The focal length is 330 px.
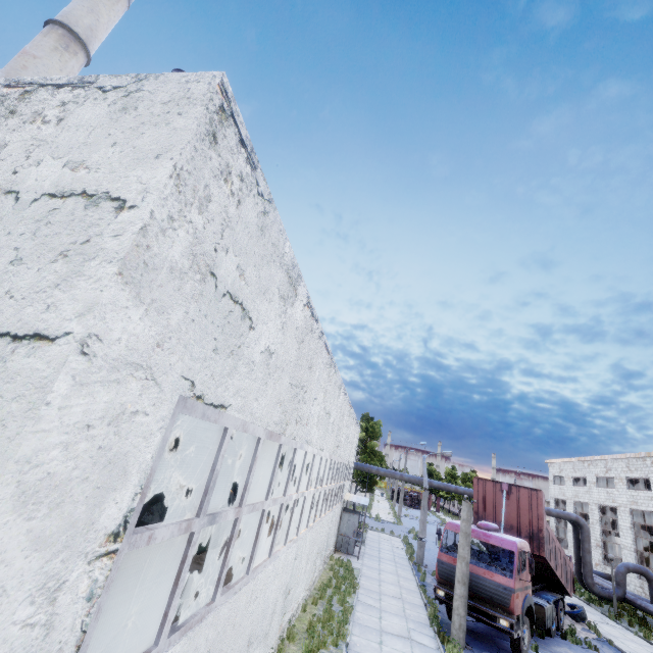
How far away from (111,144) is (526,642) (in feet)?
60.5

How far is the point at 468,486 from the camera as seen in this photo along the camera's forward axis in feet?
189

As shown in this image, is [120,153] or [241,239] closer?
[120,153]

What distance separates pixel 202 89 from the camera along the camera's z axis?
9.74 feet

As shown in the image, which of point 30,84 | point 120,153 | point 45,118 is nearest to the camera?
point 120,153

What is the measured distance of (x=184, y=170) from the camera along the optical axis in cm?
271

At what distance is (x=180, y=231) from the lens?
2.77m

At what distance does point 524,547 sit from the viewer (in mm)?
12930

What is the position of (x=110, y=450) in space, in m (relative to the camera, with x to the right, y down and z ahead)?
(-1.58, 0.91, 2.39)

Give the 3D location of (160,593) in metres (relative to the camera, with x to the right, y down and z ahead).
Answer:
(-5.16, 8.30, 10.16)

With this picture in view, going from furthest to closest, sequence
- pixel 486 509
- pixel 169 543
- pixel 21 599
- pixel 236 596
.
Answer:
pixel 486 509 > pixel 169 543 > pixel 236 596 > pixel 21 599

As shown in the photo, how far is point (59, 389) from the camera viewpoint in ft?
6.42

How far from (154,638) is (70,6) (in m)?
31.1

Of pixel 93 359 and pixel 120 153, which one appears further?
pixel 120 153

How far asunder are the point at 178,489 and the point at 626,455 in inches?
1448

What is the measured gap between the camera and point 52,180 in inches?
108

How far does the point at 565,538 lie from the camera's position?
3941 centimetres

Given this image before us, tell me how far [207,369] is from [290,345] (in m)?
2.65

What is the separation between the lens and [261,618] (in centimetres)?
685

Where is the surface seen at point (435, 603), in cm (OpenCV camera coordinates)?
(483, 1230, 1450)

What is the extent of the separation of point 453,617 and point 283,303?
13.7 meters

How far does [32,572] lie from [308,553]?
11369mm

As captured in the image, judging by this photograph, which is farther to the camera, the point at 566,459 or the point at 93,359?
the point at 566,459
